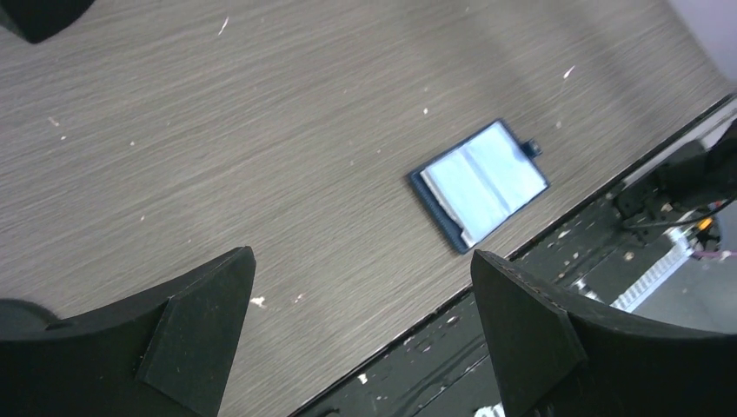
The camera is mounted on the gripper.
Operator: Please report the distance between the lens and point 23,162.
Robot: about 32.2 cm
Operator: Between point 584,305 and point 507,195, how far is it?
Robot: about 35.7 cm
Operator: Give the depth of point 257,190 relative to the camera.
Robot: about 36.6 cm
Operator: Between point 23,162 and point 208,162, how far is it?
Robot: about 15.0 cm
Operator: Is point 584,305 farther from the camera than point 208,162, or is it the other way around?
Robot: point 208,162
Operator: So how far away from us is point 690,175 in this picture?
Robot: about 45.1 cm
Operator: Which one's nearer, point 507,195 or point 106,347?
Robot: point 106,347
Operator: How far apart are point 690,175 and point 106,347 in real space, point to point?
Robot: about 58.7 cm
